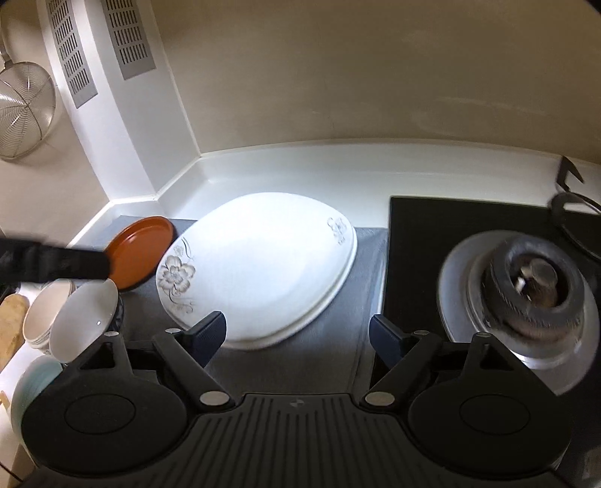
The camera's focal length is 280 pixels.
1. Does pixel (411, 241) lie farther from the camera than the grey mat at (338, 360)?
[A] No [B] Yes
B
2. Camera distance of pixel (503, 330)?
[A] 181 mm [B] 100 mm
A
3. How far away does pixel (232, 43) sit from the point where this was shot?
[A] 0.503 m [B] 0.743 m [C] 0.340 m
C
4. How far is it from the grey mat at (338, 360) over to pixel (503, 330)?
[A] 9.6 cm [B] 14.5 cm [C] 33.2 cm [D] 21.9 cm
B
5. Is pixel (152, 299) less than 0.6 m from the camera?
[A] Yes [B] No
A
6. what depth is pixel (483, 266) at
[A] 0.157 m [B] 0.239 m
B
